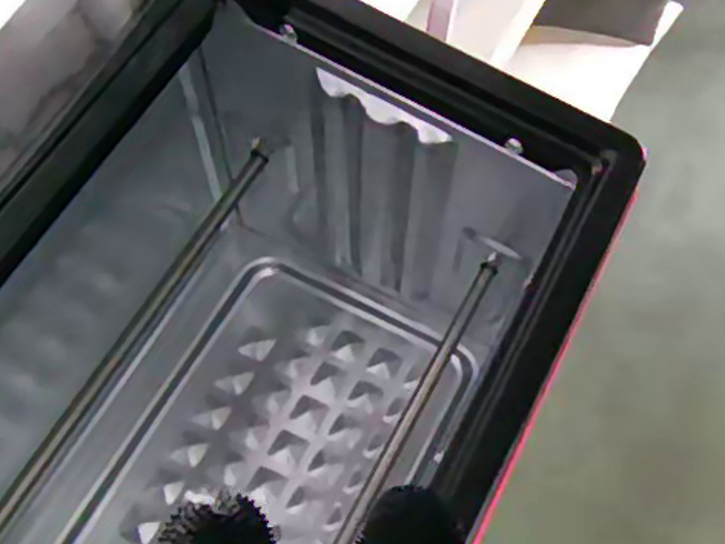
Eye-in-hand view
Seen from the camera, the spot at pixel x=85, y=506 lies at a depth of 16.5 in.
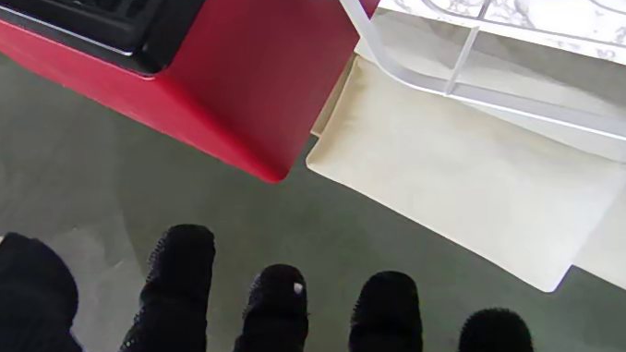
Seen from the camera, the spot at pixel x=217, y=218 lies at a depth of 25.0 in.
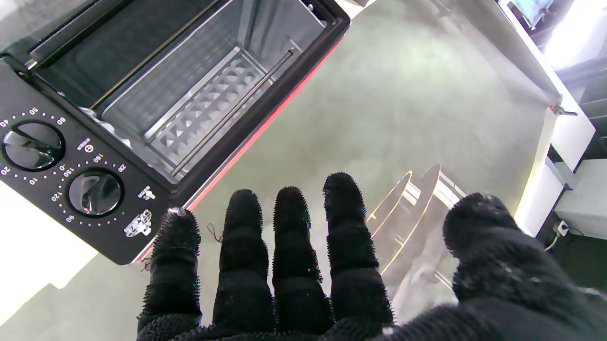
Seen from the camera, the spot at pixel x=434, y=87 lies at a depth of 36.0 in.
